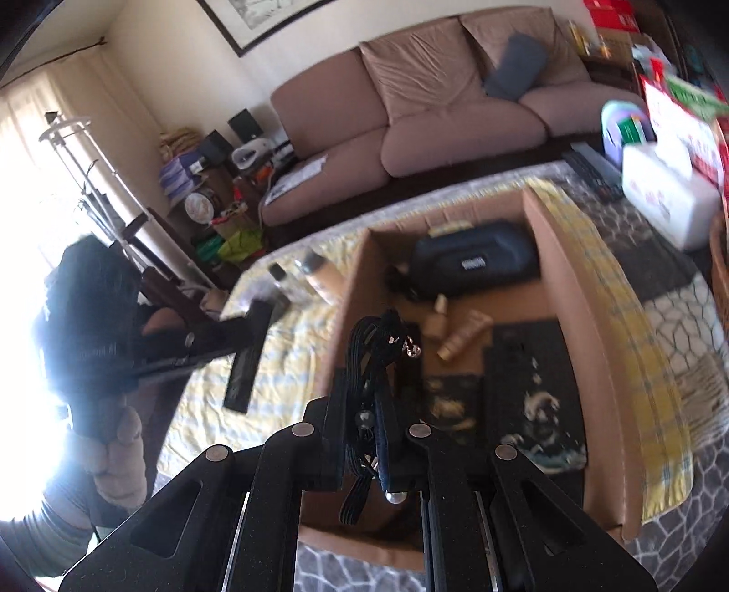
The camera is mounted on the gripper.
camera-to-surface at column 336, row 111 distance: 1276 mm
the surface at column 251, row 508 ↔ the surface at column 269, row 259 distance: 696 mm
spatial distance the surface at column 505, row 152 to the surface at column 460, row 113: 253 mm
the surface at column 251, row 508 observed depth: 45 mm
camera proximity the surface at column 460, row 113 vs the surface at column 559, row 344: The surface at column 559, row 344
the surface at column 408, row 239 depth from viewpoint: 365 mm
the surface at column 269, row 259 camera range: 693 mm
